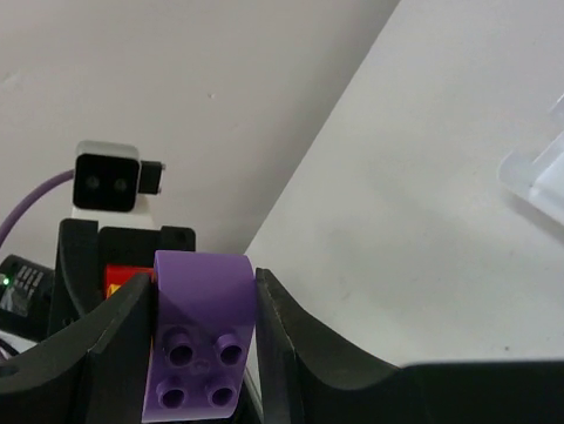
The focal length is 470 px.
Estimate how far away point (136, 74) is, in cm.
70.1
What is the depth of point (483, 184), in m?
0.395
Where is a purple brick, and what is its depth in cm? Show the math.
Pixel: (208, 289)
Endpoints: (195, 418), (207, 254)
Apparent size = sqrt((207 - 195)**2 + (418 - 254)**2) = 164 px
Actual size ~ 5.3 cm
Depth = focal length * actual size / apparent size = 470 * 5.3 / 164 = 15.2 cm
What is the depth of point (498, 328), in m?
0.325
